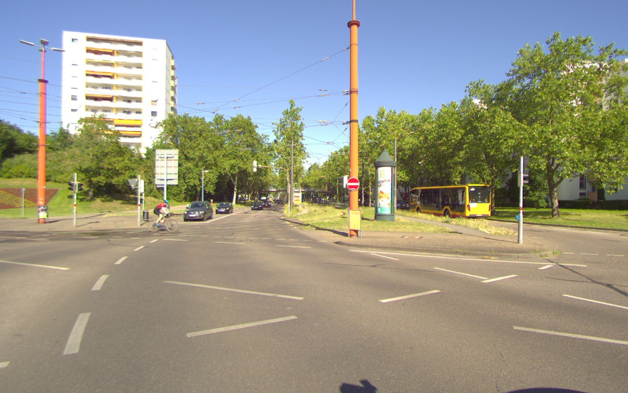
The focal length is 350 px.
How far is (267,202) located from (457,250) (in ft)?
216

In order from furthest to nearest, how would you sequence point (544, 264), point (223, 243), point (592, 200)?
point (592, 200) → point (223, 243) → point (544, 264)

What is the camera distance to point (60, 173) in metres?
44.1

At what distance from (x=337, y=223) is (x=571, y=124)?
21.5m

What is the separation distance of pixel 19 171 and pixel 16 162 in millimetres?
1271

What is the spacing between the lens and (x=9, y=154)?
5030 cm

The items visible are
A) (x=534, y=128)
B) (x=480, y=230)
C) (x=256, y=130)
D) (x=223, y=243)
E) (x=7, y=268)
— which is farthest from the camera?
(x=256, y=130)

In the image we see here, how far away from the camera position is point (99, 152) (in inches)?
1851

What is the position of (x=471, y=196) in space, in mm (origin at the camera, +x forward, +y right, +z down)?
(32054, 14364, 13)

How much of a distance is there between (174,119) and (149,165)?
16.8m

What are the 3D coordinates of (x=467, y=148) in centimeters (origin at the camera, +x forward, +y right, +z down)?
(3508, 1534, -465)

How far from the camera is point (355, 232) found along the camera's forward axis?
1720 cm

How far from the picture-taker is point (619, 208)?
38.1 metres

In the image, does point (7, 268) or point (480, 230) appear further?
point (480, 230)

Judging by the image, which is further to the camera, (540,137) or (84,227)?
(540,137)

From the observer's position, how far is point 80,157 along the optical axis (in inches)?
1911

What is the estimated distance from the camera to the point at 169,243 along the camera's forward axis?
13043 mm

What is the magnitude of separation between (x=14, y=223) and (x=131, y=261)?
19805mm

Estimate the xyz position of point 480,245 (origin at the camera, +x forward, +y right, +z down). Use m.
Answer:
(13.27, 6.31, 1.78)

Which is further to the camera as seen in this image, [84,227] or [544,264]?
[84,227]

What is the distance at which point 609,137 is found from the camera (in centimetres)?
2932

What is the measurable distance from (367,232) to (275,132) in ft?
97.2

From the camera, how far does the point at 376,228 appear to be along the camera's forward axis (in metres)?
19.3
